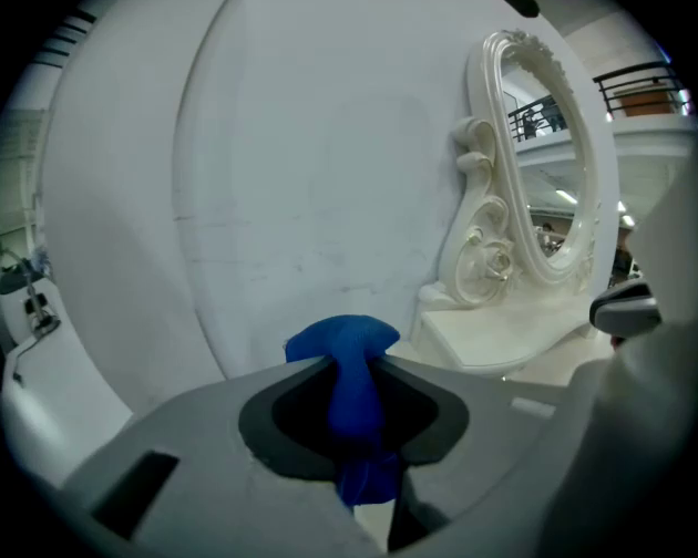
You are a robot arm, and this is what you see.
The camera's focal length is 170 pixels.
> Depth comparison between the cloth at pixel (347,340) and pixel (276,372): which is farther?
cloth at pixel (347,340)
> Assess if pixel (289,299) is at a larger distance from the camera than pixel (383,187).
yes
> Please report the distance between the lens and pixel (259,283). Use inches.
12.8
